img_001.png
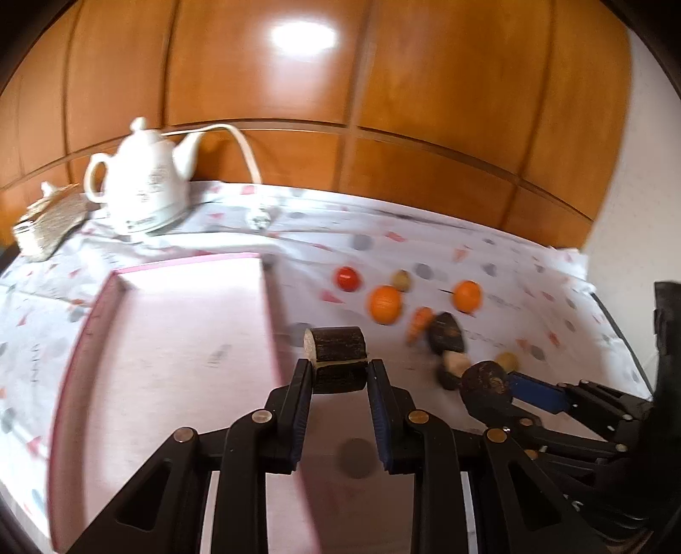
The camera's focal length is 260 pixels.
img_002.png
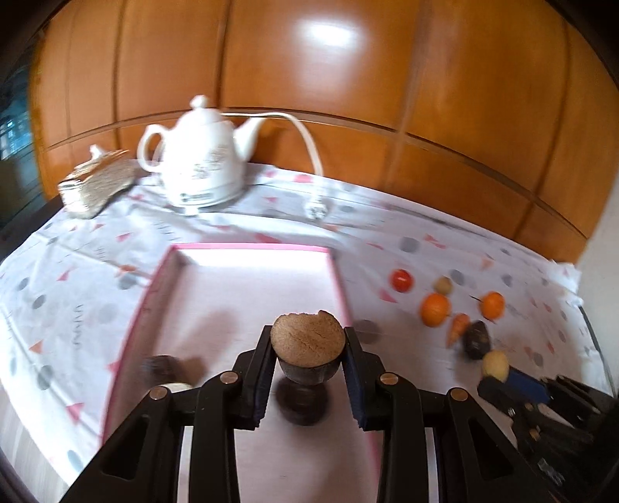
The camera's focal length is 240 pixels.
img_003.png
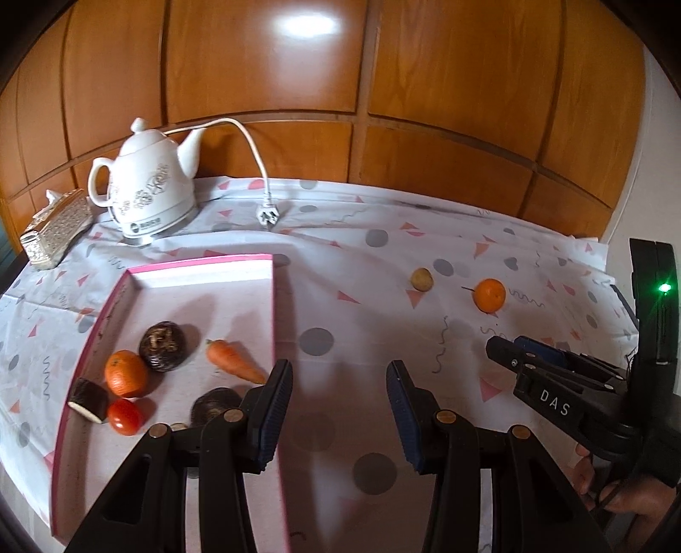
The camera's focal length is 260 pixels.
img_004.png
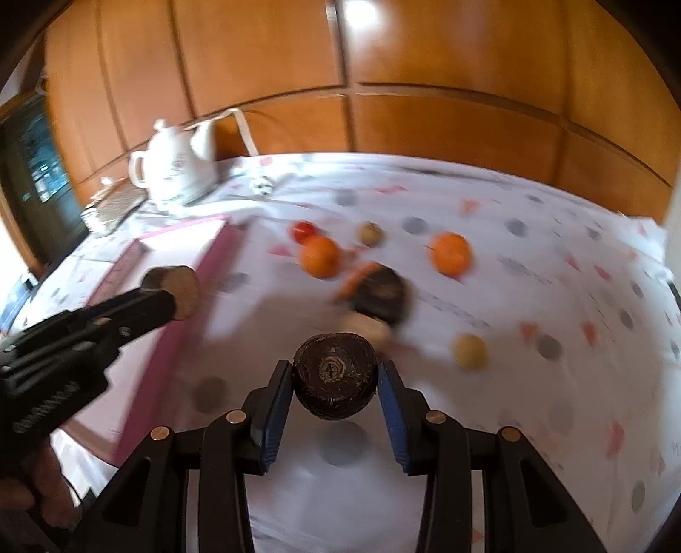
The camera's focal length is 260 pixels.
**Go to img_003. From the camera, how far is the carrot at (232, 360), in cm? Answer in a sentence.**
The distance from the camera to the carrot at (232, 360) comes out to 18.2 centimeters.

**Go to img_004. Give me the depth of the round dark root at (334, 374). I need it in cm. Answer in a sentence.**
The round dark root at (334, 374) is at a depth of 11.3 centimeters.

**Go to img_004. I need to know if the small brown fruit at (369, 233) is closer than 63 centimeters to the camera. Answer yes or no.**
Yes

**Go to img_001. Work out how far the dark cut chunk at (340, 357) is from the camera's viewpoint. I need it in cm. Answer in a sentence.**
The dark cut chunk at (340, 357) is at a depth of 11.8 centimeters.

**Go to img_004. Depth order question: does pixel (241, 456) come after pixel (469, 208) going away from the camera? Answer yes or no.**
No

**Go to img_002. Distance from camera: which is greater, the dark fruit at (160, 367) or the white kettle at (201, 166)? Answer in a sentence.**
Given the dark fruit at (160, 367) and the white kettle at (201, 166), the farther one from the lens is the white kettle.

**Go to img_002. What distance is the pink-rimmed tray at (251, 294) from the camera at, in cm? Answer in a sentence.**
In camera coordinates, the pink-rimmed tray at (251, 294) has a depth of 24.3 centimeters.

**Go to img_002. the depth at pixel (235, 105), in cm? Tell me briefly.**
Looking through the camera, pixel (235, 105) is about 39.6 centimeters away.

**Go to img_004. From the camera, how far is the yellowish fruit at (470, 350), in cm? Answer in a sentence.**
Looking through the camera, the yellowish fruit at (470, 350) is about 16.0 centimeters away.

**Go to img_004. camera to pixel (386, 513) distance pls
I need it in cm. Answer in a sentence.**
The distance from the camera to pixel (386, 513) comes out to 10.7 centimeters.

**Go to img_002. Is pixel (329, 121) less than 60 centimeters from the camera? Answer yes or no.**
Yes

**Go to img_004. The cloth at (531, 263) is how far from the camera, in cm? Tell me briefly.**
The depth of the cloth at (531, 263) is 23.5 centimeters.

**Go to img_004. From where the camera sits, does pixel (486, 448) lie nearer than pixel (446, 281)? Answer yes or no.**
Yes

